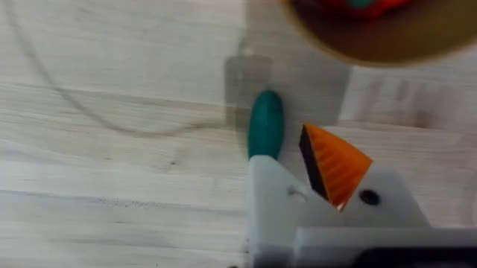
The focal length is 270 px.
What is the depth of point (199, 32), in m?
0.22
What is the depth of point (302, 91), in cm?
24.4
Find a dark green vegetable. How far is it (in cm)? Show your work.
Location: (266, 122)
Endpoints: (249, 124), (284, 124)
Size in the image = 284 - 249 = 35 px
Real size ~ 3.0 cm
Distance from the camera = focal length * real size / size in the image = 270 * 3.0 / 35 = 23.1 cm
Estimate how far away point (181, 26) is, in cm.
21.8
